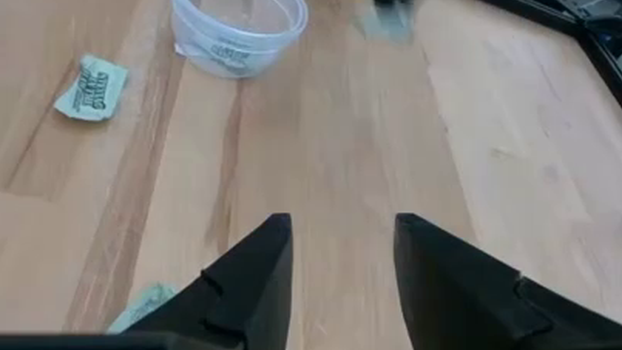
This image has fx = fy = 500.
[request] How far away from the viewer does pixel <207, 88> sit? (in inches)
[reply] 14.1 inches.
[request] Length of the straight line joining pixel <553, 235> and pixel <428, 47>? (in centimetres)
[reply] 23.5 centimetres.
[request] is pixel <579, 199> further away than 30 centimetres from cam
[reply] Yes.
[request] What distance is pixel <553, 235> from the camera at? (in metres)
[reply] 0.416 metres.
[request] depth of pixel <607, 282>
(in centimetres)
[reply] 40.5 centimetres.
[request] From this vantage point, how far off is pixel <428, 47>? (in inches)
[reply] 21.2 inches.
